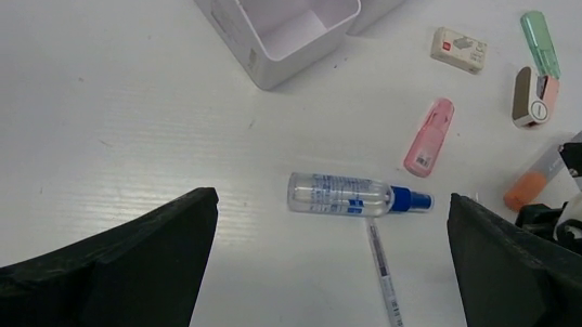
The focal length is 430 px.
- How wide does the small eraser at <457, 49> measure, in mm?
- Around 34 mm, I'd say.
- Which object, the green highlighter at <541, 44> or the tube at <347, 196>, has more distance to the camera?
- The green highlighter is the more distant one.
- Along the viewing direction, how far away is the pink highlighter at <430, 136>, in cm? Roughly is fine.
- That's 41 cm.
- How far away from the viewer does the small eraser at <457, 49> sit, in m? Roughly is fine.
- About 0.44 m from the camera.
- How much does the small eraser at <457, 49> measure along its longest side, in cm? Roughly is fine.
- It's about 6 cm long.
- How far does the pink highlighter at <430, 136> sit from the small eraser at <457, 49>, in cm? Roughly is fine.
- Approximately 10 cm.
